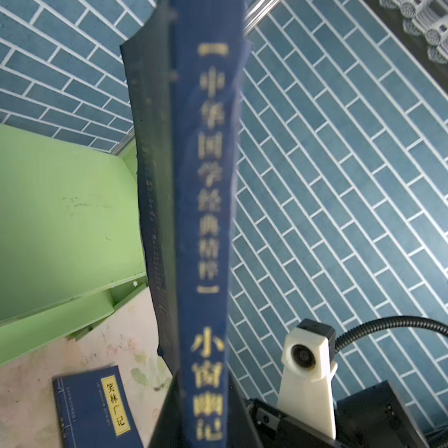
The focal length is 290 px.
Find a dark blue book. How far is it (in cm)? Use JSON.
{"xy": [89, 395], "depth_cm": 50.2}
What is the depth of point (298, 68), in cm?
72.2
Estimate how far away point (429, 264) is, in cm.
64.7
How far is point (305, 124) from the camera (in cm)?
72.2
